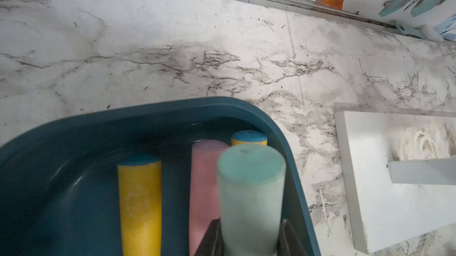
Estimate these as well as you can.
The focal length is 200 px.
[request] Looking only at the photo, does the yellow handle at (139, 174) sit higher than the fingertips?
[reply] yes
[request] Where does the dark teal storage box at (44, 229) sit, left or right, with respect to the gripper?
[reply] left
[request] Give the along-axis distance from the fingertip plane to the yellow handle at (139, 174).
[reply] 2.9 centimeters
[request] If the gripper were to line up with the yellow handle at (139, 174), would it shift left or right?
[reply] left
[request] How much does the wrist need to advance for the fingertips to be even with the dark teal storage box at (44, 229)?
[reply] 1.5 centimeters
